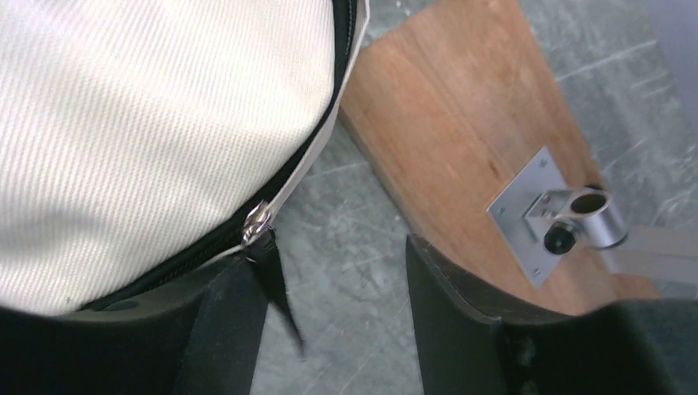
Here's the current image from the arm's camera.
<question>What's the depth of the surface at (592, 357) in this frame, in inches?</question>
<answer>1.5 in.</answer>
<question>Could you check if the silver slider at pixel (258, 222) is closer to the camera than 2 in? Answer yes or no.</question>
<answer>No.</answer>
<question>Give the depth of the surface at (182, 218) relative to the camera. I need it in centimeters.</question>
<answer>10.3 cm.</answer>
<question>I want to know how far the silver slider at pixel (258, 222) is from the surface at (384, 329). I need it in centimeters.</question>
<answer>20.9 cm.</answer>
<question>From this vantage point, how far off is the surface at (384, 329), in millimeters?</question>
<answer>295 mm.</answer>
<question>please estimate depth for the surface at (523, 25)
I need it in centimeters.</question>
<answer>34.8 cm.</answer>
